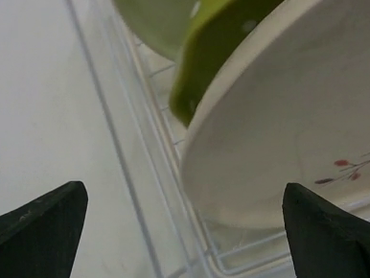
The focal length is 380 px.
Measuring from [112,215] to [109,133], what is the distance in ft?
0.254

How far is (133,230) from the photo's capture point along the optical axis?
0.339 m

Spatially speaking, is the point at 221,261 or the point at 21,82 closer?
the point at 221,261

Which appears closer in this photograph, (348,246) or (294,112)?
(348,246)

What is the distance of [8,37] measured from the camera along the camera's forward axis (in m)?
0.408

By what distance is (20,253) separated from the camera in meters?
0.098

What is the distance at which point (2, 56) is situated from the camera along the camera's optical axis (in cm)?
40.5

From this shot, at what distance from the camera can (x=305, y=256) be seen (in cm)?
12.0

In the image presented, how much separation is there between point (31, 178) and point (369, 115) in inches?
12.35

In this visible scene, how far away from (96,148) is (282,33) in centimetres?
27.6

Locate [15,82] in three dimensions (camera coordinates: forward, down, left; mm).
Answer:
(396, -60, 178)

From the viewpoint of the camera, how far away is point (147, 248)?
13.11 inches

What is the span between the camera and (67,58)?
15.29 inches

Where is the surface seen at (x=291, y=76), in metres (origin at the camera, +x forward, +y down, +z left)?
(0.136, -0.023, -0.039)

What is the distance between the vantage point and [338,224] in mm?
96

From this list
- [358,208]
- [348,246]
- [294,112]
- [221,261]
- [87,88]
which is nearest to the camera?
[348,246]

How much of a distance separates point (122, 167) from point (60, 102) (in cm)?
9.6
